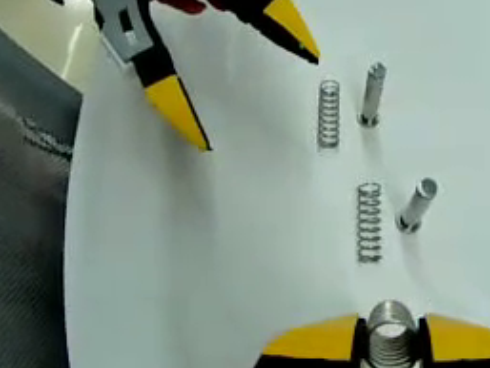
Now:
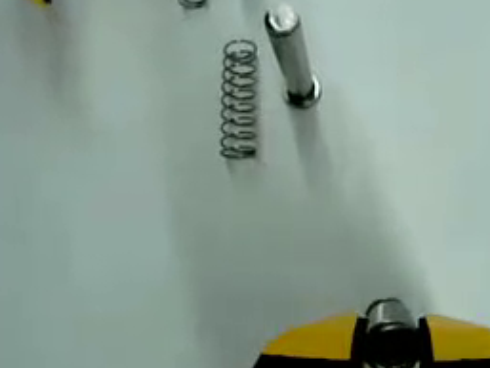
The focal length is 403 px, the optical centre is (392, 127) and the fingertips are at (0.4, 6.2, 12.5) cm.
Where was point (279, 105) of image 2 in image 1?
[393, 229]
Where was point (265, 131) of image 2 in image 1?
[383, 245]
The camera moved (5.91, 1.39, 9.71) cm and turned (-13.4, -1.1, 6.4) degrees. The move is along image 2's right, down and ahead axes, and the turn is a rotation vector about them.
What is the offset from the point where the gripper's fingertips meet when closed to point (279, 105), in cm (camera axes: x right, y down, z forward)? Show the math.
In image 1: (393, 229)
Lens distortion: small
Corrected for the turn = (393, 229) rotated by (13.4, 1.1, -6.4) degrees = (406, 132)
Shift in x = 406 - 279 = 127 px
Pixels from centre = 406 - 392 = 14 px
Depth = (focal length × move right - pixels from centre × move ahead) / shift = (403 × 5.91 - 14 × 9.71) / 127 = (2381.73 - 135.94) / 127 = 2245.79 / 127 = 17.7 cm
Right of the camera ≈ -5.1 cm
Down from the camera ≈ -1.0 cm
From the fingertips = (right, down, depth) - fingertips = (-5.1, -1.0, 17.7) - (0.4, 6.2, 12.5) = (-5.5, -7.2, 5.2) cm
Between the fingers? no
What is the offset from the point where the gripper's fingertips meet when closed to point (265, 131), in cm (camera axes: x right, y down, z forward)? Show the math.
In image 1: (383, 245)
Lens distortion: small
Corrected for the turn = (383, 245) rotated by (13.4, 1.1, -6.4) degrees = (399, 148)
Shift in x = 399 - 265 = 134 px
Pixels from centre = 399 - 392 = 7 px
Depth = (focal length × move right - pixels from centre × move ahead) / shift = (403 × 5.91 - 7 × 9.71) / 134 = (2381.73 - 67.97) / 134 = 2313.76 / 134 = 17.3 cm
Right of the camera ≈ -5.6 cm
Down from the camera ≈ 0.2 cm
From the fingertips = (right, down, depth) - fingertips = (-5.6, 0.2, 17.3) - (0.4, 6.2, 12.5) = (-6.0, -6.0, 4.8) cm
Between the fingers? no
